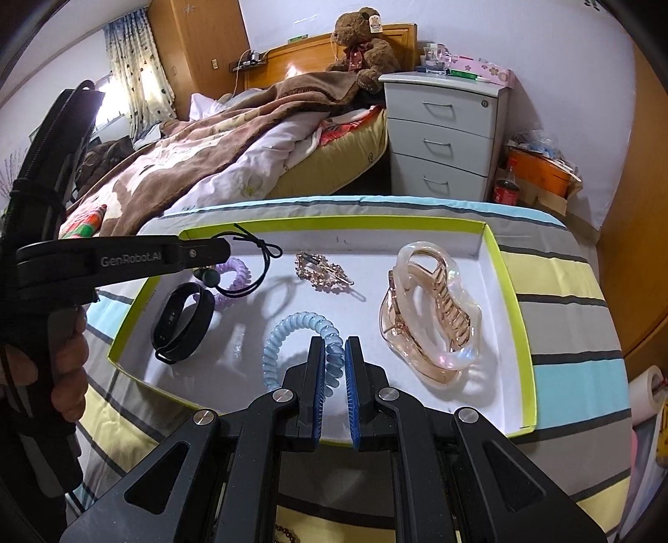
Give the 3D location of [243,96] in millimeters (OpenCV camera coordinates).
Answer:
(-584, -1212, 1300)

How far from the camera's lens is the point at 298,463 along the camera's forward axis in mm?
114

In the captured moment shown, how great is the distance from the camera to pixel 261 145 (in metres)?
0.570

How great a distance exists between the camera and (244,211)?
0.285 meters

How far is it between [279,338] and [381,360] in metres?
0.062

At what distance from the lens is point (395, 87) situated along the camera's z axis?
65.1cm

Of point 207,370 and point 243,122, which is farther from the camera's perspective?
point 243,122

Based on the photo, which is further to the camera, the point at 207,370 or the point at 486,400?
the point at 207,370

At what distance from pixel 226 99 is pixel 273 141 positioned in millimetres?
1498

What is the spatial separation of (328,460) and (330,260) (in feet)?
0.475

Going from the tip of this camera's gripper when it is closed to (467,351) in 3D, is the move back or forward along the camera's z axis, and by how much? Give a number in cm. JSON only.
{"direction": "back", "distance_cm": 2.6}

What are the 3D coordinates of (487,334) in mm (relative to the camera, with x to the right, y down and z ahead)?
(102, 35, 144)

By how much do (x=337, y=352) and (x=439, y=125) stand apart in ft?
2.742

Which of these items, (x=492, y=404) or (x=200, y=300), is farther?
(x=200, y=300)

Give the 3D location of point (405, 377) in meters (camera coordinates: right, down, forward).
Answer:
(0.042, 0.056, 0.138)

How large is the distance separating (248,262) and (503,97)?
941mm

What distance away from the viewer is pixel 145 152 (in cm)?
124.2

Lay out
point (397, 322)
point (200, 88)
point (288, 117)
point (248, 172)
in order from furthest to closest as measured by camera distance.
point (200, 88)
point (288, 117)
point (248, 172)
point (397, 322)

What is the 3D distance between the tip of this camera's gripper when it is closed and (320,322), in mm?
18

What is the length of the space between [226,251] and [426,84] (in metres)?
0.803

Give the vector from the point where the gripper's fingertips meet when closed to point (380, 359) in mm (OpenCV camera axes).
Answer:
(28, 11, 18)

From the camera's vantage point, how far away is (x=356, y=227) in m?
0.194

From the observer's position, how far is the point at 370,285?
0.606ft

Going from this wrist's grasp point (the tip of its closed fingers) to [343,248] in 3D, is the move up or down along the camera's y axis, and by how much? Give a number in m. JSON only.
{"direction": "up", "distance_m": 0.063}

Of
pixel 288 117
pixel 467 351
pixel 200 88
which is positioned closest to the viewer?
pixel 467 351

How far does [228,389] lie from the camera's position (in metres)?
0.146

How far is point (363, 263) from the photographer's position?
0.653 ft
